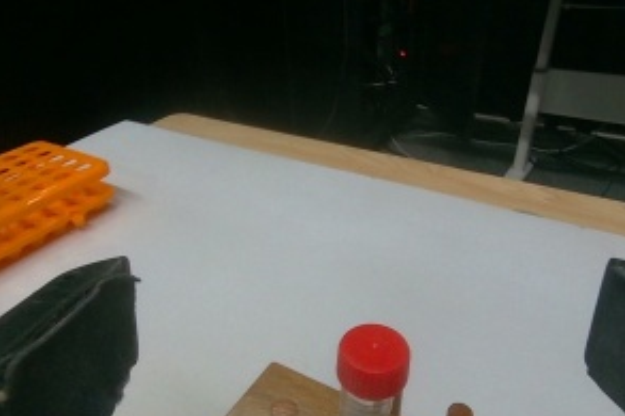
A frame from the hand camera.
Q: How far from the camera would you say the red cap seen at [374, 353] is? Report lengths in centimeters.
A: 13.1
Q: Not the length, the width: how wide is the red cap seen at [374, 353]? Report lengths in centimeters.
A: 2.0
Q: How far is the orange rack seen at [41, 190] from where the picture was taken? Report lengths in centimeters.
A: 40.6
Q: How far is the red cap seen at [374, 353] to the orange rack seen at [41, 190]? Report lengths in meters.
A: 0.384
